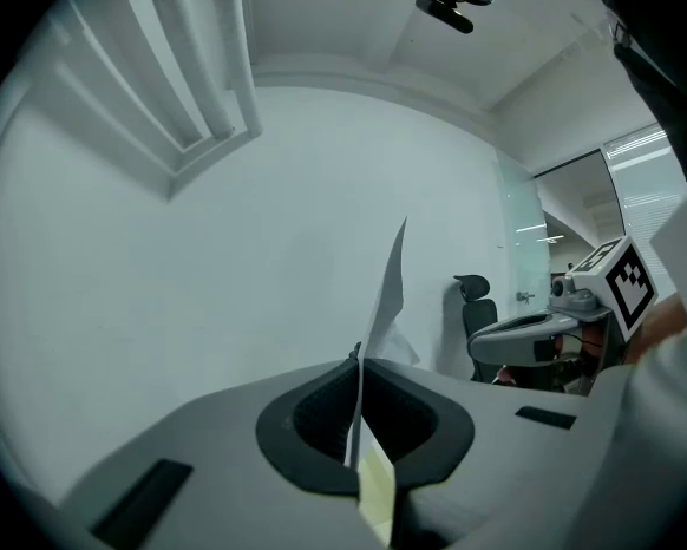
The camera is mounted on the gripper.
- lens-to-point <421, 129> distance: 45.4 inches
- farther from camera (point <465, 155> vs point <354, 137>): Point <465, 155>
- point <512, 226> vs point <324, 176> farther: Point <512, 226>
- point <355, 152> distance to camera: 40.4 inches
- camera range to point <488, 289>: 39.7 inches
